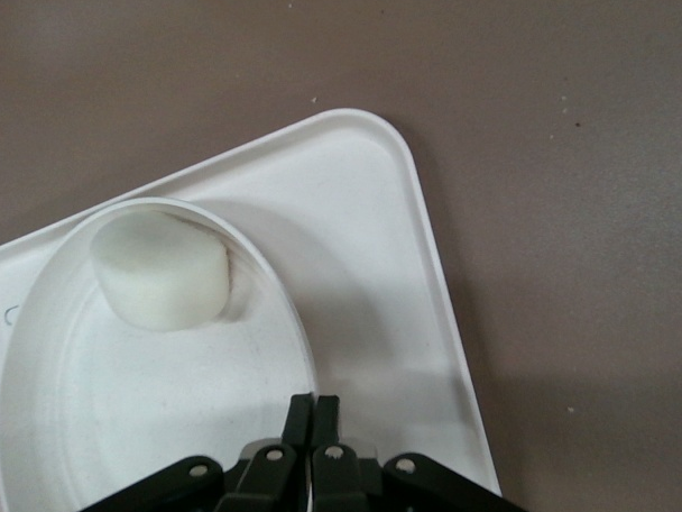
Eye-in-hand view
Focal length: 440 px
What's the camera's distance to the bun located at column 160, row 271?
I'd say 7.0 in.
Am I right that the spot at column 11, row 392 is closer to the camera than the spot at column 473, row 405, or not? Reply YES or NO.
NO.
From where this photo was taken, how far away is the plate located at column 276, row 291?
7.5 in, roughly.
What's the camera depth reading for the tray located at column 375, row 247?
It's 7.5 in away.
What distance is there between the bun located at column 160, row 271 and the tray located at column 375, row 247?
Just about 3.6 in.
Give the depth of the spot at column 384, row 353 relative to the camera.
That's 7.4 in.
The spot at column 442, row 317 — depth?
I'd estimate 7.1 in.
What depth would a depth sensor at the camera report for the spot at column 312, row 168?
Roughly 7.9 in.
